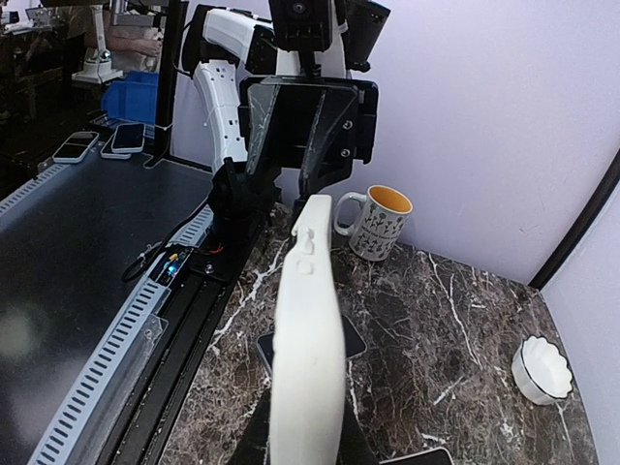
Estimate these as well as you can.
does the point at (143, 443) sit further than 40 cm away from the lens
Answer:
no
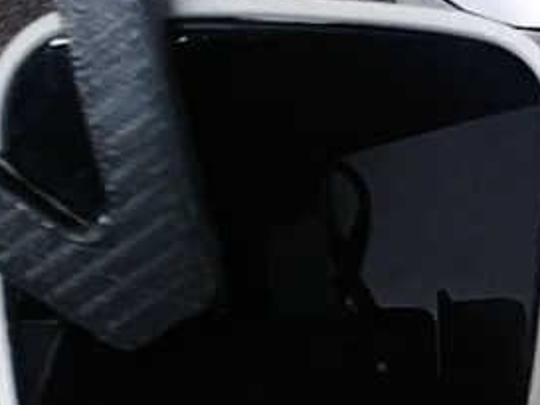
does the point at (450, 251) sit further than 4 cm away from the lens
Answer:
yes
